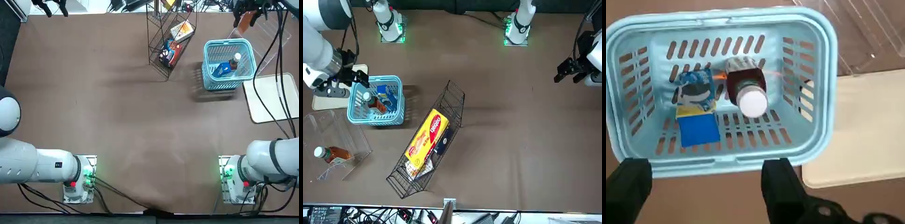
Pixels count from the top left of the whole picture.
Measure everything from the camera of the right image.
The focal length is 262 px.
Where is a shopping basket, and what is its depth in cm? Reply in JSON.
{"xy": [617, 29], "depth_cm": 32.7}
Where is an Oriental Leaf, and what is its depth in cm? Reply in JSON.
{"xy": [748, 89], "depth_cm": 34.0}
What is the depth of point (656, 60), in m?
0.512
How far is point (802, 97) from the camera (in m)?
0.459
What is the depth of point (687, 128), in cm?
36.1
